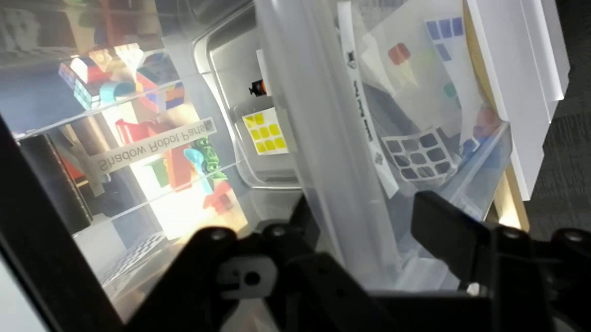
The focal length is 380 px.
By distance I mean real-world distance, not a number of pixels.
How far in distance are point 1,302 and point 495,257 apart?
0.494 feet

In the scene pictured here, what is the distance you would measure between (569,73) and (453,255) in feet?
3.988

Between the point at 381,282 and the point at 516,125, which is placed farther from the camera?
the point at 516,125

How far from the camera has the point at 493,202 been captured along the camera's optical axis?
1.374ft

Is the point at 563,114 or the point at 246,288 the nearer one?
the point at 246,288

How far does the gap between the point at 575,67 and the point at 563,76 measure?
0.992 feet

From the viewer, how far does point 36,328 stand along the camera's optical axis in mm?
126

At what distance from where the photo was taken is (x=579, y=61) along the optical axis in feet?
3.410

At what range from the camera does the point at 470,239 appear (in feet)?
0.393

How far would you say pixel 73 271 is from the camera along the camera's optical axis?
0.130 metres

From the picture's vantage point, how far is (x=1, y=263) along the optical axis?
0.120m

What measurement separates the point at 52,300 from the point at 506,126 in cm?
43.6

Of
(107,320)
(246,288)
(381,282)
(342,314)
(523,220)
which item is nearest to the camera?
(342,314)

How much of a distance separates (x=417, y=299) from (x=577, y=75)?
1.257m

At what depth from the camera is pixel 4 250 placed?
0.398ft

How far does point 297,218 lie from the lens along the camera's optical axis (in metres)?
0.143

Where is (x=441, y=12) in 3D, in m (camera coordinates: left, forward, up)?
(-0.138, 0.359, 0.145)

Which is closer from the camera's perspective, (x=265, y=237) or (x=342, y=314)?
(x=342, y=314)

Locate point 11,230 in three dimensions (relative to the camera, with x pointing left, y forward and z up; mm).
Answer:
(89, 119, -20)

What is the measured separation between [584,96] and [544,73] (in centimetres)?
51.0

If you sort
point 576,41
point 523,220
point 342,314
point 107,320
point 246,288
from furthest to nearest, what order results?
point 576,41 → point 523,220 → point 107,320 → point 246,288 → point 342,314

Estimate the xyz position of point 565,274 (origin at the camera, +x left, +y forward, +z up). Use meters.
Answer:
(-0.077, 0.107, -0.031)

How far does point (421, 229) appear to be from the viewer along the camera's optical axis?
0.517 ft
